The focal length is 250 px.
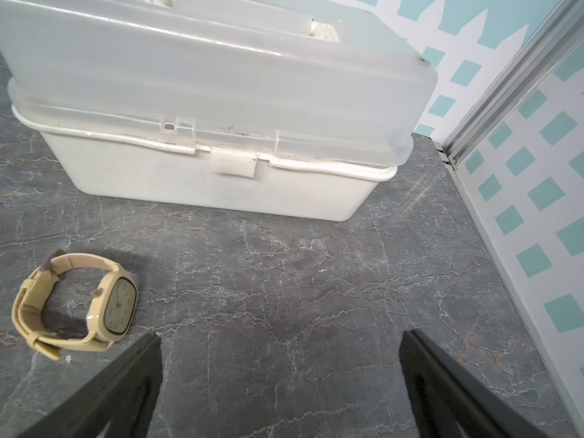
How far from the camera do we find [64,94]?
5.41 inches

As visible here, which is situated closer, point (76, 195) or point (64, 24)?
point (64, 24)

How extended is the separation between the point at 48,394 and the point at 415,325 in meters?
0.246

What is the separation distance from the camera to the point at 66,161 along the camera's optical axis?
171 millimetres

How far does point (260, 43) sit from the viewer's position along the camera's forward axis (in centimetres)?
13.6

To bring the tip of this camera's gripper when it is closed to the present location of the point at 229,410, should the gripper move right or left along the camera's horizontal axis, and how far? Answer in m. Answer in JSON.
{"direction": "left", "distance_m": 0.032}

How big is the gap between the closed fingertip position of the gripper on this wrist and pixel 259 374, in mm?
77

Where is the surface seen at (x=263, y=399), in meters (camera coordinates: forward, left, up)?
(0.151, 0.018, -0.102)

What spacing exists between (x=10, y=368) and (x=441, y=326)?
11.54 inches

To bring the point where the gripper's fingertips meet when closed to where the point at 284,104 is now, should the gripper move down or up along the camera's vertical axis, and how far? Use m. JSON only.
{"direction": "up", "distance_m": 0.118}

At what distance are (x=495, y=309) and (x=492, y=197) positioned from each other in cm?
22.1

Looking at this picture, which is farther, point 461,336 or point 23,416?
point 461,336

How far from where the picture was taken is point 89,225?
180 millimetres

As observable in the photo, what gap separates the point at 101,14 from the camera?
0.120m

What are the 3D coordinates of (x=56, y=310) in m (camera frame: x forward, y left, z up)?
(0.146, 0.146, -0.052)

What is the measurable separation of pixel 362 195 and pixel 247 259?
0.376 ft

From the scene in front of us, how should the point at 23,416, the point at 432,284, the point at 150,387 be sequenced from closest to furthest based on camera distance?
1. the point at 150,387
2. the point at 23,416
3. the point at 432,284

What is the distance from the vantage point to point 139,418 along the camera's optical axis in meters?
0.082

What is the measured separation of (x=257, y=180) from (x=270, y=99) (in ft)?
0.209

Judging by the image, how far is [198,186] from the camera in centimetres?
20.1

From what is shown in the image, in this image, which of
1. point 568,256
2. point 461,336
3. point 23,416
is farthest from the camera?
point 568,256

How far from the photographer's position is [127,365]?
75 millimetres

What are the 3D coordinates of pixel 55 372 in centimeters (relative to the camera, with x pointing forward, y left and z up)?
(13.0, 13.0, -7.9)

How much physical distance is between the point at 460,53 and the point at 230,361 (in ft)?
1.598

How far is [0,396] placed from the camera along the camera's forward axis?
0.119 meters

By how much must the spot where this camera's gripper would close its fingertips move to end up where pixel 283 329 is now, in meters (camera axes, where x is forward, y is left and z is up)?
(0.082, 0.002, -0.026)

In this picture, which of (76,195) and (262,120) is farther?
(76,195)
